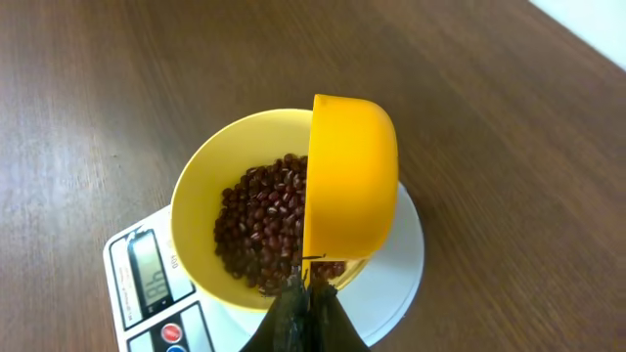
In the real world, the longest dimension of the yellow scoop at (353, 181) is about 0.064 meters.
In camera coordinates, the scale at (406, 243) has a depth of 0.201 meters.
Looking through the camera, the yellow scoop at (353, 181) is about 0.112 meters away.
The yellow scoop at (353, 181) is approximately 0.034 meters in width.
